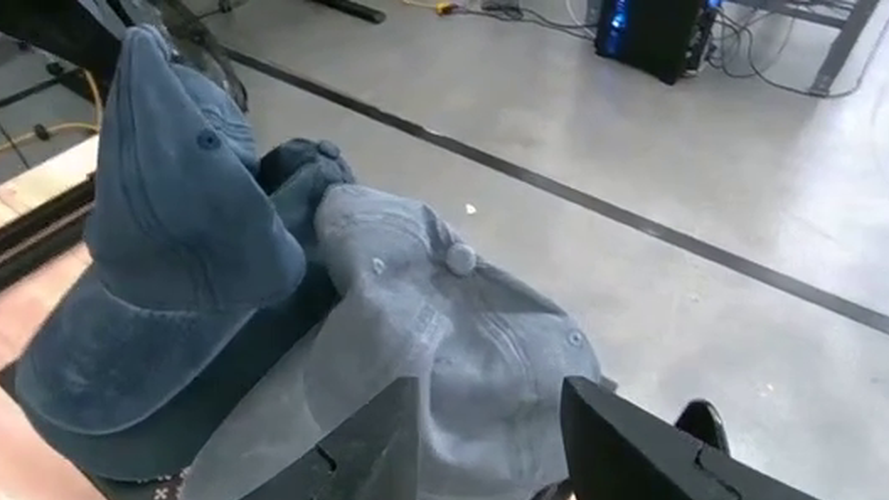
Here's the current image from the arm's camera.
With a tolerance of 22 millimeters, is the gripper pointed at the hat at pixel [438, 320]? no
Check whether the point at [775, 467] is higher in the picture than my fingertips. no
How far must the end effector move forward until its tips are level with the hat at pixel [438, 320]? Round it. about 13 centimeters
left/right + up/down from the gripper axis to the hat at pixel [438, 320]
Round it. left: 1 centimeter; down: 4 centimeters
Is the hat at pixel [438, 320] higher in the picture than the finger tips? yes
